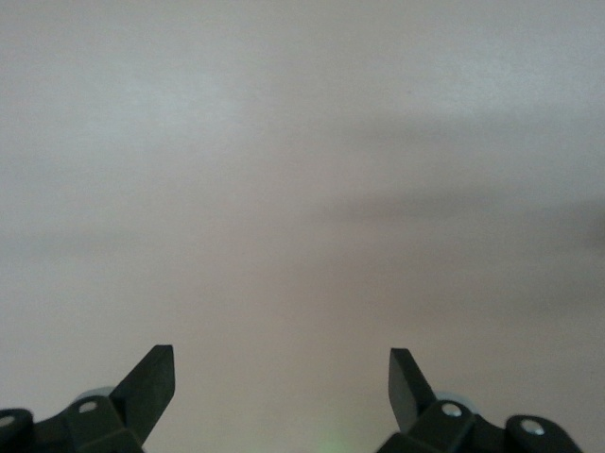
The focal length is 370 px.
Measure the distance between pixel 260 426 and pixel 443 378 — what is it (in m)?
0.331

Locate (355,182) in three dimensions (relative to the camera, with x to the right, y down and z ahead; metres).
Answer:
(0.072, -0.068, 0.520)

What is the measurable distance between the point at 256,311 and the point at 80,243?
280 millimetres

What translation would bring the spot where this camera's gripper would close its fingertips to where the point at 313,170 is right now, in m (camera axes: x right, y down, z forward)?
(0.021, -0.147, 0.349)

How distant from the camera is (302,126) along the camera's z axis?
0.495 metres

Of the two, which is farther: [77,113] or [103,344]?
[103,344]

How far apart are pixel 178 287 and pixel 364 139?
1.159 feet

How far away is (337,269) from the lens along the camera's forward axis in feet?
1.835

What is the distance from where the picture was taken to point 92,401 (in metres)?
0.106

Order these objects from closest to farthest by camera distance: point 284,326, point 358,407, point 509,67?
point 509,67 → point 284,326 → point 358,407

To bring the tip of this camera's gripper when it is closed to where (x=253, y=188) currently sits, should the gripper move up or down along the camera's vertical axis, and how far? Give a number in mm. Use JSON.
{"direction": "up", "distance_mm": 122}

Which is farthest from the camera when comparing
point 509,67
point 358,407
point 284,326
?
point 358,407

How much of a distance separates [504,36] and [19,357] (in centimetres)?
86.2

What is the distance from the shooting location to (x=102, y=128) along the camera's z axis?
1.604 feet

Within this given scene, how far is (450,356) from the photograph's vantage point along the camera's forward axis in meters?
0.612

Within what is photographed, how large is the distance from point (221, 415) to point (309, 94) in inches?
21.54

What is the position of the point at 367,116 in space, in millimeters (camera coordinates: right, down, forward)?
(83, -154, 494)

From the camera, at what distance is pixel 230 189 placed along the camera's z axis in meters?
0.518

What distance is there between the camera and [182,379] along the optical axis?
0.611 meters

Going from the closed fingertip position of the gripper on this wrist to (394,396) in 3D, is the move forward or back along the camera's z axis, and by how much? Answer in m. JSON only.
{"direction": "back", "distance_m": 0.023}

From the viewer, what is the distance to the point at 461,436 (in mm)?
94

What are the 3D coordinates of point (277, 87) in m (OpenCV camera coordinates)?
(-0.037, -0.188, 0.479)

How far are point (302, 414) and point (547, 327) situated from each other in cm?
43.9

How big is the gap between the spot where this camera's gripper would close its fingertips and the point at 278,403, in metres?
0.525

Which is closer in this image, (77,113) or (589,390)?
(77,113)

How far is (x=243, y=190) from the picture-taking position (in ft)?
1.702

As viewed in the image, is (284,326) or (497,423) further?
(497,423)
